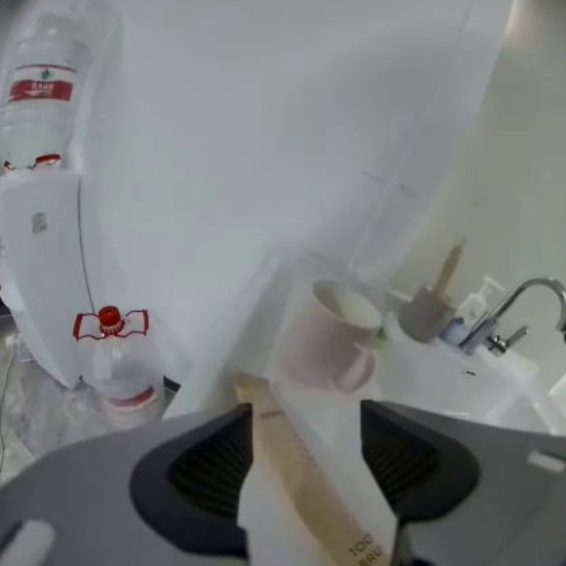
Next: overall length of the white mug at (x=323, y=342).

11.0 cm

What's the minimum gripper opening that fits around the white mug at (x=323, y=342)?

7.5 cm

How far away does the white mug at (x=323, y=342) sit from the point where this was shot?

18.4 cm

